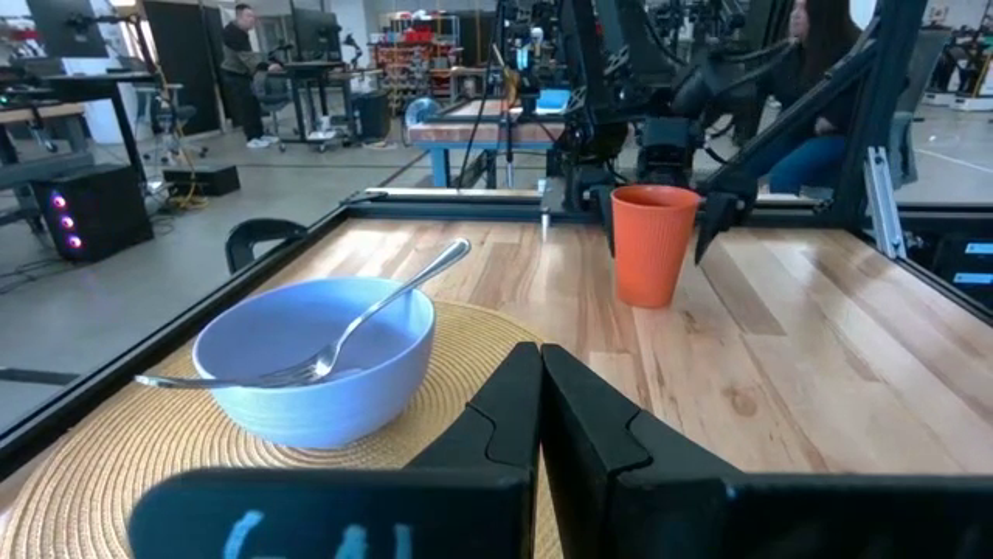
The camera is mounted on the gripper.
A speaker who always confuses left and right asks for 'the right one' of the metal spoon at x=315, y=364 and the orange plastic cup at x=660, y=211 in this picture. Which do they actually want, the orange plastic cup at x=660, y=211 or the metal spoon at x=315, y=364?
the metal spoon

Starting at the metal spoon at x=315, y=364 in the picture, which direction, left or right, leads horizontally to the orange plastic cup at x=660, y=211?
right

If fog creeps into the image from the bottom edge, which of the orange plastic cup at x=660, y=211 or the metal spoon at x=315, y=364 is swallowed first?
the metal spoon

